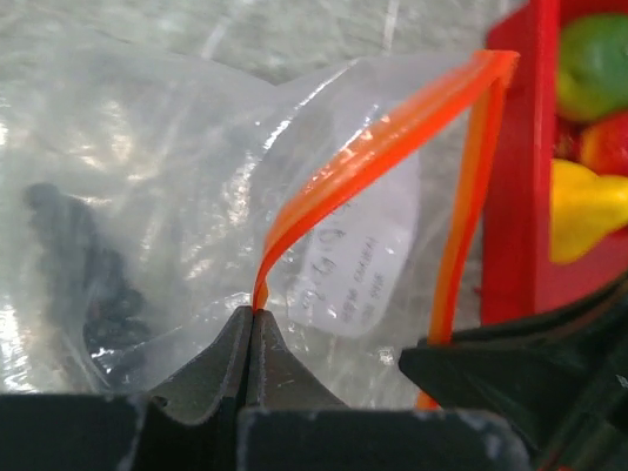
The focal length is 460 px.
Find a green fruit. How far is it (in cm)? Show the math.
Location: (603, 47)
Edges: (603, 14), (603, 115)
Size in the image = 115 - 14 = 101 px
Actual size ≈ 6.8 cm
Distance = focal length * actual size / size in the image = 460 * 6.8 / 101 = 31.0 cm
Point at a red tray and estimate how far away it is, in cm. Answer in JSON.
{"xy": [523, 286], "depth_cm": 30.3}
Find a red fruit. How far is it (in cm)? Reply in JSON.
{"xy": [618, 145], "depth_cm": 32.6}
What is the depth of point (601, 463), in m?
0.167
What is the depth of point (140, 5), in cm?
29.8
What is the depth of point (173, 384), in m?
0.086
